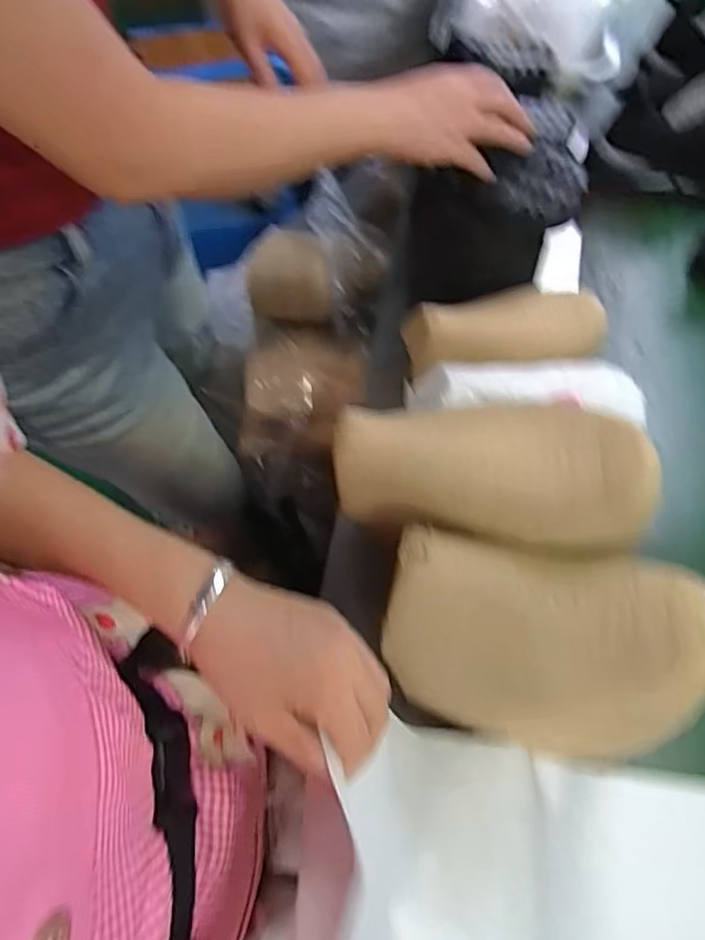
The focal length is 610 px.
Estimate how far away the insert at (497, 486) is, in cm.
40.3
